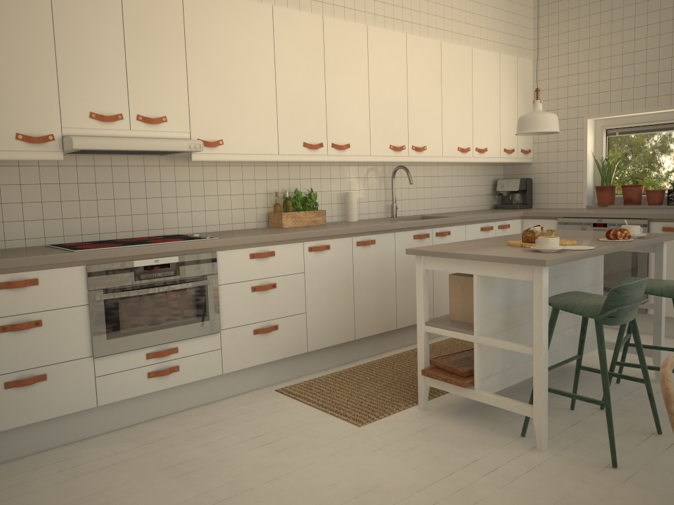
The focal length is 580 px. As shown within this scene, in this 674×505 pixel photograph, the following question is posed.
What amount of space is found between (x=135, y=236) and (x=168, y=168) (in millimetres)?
460

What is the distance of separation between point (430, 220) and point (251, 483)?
2469 millimetres

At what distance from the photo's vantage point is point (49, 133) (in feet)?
9.30

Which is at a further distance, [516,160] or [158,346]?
[516,160]

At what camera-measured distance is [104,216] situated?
11.0ft

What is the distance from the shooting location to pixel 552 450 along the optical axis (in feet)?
8.48

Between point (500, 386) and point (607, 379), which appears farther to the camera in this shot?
point (500, 386)

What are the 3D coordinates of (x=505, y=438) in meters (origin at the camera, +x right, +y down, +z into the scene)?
(0.79, 0.89, 2.73)

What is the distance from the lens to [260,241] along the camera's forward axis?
3350 mm

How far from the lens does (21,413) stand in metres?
2.62

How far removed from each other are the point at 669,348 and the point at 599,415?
623 mm

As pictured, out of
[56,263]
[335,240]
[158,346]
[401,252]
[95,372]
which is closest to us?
[56,263]

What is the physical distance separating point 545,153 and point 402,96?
1856 millimetres

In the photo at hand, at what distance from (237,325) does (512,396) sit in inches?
62.7

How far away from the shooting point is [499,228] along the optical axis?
4.91 metres

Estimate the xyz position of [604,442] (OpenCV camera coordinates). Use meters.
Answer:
(1.22, 0.88, 2.65)

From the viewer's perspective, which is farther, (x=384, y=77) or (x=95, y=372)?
(x=384, y=77)

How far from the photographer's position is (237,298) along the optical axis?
10.9 ft

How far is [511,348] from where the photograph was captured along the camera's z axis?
2644 millimetres

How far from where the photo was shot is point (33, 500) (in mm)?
2310

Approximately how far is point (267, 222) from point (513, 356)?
1.90 meters

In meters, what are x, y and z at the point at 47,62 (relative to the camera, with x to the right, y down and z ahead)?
(-1.39, -0.89, 2.81)

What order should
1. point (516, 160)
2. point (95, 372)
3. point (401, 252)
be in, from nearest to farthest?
1. point (95, 372)
2. point (401, 252)
3. point (516, 160)
